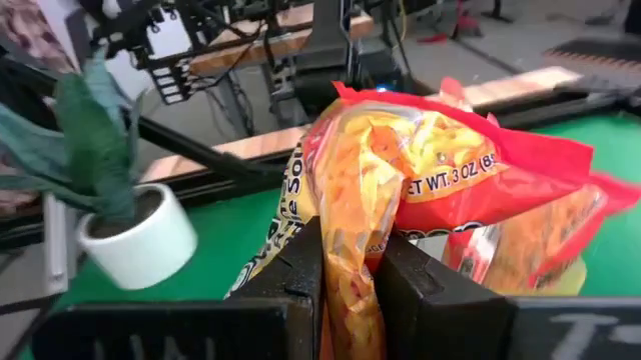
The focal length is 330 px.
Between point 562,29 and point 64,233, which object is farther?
point 562,29

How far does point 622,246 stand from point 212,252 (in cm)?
38.8

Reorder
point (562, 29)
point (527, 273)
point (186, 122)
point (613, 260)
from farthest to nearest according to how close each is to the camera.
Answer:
point (562, 29) → point (186, 122) → point (613, 260) → point (527, 273)

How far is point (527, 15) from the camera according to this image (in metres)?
3.462

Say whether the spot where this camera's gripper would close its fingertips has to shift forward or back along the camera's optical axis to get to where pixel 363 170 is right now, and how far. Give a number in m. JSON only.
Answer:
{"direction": "back", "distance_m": 0.028}

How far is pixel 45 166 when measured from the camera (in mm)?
273

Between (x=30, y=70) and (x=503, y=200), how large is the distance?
17.26 inches

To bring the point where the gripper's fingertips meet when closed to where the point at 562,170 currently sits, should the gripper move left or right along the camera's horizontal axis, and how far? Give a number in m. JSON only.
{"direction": "right", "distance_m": 0.060}

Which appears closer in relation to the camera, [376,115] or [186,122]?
[376,115]

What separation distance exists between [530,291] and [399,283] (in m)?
0.173

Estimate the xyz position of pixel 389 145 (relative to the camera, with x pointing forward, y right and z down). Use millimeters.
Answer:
(88, 19, -9)

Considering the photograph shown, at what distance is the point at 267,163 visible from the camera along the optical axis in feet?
1.562

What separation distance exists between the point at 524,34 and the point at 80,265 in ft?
12.151

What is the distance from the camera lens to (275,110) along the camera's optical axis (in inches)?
98.93

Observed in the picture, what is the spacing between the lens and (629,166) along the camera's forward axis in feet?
1.117

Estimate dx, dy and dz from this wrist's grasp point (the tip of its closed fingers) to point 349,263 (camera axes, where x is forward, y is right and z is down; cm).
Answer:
(-3.3, -0.3, 0.2)

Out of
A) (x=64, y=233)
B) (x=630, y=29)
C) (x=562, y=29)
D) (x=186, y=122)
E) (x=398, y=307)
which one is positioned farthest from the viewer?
(x=562, y=29)

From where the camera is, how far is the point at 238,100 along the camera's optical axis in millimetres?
1517

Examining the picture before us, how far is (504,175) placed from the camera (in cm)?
8.9

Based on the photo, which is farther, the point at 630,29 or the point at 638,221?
the point at 630,29

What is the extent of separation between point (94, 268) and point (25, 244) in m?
0.161

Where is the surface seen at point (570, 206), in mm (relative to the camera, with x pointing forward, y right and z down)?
(190, 149, 17)

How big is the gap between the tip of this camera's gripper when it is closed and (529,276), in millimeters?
151

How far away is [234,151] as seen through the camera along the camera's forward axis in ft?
1.865

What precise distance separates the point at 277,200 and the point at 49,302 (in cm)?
27.8

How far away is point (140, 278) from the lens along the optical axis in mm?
340

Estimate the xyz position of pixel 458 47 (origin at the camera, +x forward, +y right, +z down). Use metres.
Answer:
(3.124, 1.355, -1.256)
